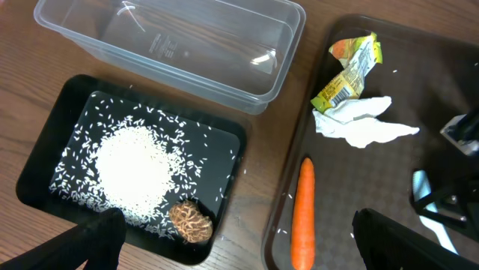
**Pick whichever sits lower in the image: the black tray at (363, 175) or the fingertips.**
the fingertips

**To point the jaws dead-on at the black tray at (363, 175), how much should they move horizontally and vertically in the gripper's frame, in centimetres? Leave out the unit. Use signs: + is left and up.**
-17.2, -13.0

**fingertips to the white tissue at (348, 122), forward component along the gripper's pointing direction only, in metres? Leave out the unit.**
0.230

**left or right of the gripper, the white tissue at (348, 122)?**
right

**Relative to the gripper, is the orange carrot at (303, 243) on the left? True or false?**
false

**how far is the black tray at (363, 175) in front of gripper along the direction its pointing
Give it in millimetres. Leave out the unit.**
212

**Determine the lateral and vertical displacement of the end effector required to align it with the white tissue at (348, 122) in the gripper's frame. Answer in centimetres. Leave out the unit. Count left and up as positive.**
-14.4, -5.6

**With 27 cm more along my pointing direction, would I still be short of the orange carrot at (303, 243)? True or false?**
false

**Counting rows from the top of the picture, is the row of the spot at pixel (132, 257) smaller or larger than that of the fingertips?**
larger

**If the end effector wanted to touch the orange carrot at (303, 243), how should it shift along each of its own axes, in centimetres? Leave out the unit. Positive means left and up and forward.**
-7.8, -18.1, 14.1

